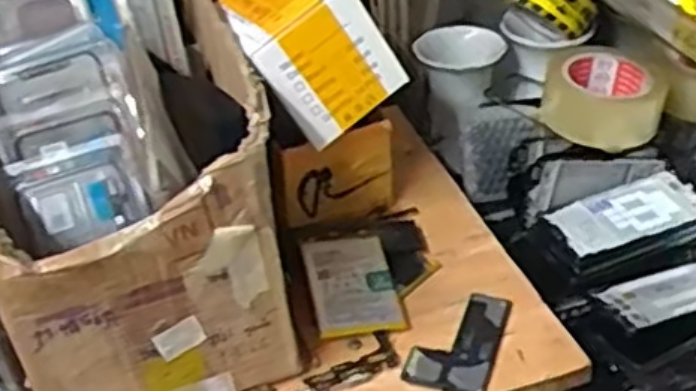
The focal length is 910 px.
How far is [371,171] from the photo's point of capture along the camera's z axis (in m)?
0.772

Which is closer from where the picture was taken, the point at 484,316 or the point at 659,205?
the point at 484,316

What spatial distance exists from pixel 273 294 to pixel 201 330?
50mm

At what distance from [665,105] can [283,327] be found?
48.4 cm

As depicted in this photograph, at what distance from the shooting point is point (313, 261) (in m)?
0.713

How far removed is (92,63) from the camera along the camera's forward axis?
2.076ft

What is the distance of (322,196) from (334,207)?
17 millimetres

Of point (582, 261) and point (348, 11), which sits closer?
point (348, 11)

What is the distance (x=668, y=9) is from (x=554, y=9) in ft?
1.126

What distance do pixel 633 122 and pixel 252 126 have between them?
0.446m

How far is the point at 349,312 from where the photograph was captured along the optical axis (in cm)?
68.1

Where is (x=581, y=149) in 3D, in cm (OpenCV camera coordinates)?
(22.4, -4.4, 86.6)

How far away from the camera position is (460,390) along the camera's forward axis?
63.4 cm

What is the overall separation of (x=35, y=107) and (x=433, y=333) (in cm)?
32.1

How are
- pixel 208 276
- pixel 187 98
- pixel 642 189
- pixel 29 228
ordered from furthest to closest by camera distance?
1. pixel 642 189
2. pixel 187 98
3. pixel 29 228
4. pixel 208 276

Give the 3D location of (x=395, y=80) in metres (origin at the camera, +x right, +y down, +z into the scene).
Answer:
(0.038, -0.091, 0.716)

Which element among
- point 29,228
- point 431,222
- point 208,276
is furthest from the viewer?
point 431,222

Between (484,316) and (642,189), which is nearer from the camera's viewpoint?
(484,316)

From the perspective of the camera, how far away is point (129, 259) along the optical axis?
1.751 feet

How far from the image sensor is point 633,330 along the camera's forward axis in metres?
0.760

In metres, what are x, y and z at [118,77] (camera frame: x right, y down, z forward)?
(-0.158, -0.082, 0.637)

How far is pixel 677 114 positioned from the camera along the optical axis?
893 millimetres

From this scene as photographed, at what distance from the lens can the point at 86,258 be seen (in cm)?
52.0
